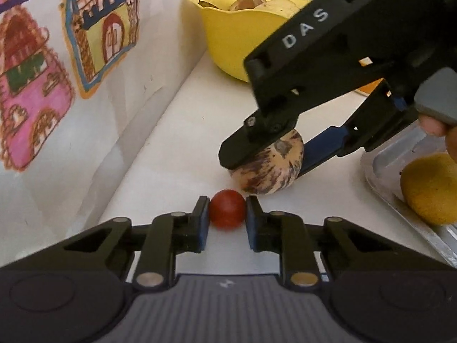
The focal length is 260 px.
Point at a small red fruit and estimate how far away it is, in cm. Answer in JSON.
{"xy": [227, 206], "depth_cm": 14.2}
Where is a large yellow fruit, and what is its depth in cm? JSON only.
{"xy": [441, 190], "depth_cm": 13.4}
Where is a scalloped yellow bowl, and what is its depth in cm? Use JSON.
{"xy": [234, 34], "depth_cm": 25.2}
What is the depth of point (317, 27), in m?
0.088
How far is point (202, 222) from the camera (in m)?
0.111
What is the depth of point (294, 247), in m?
0.075
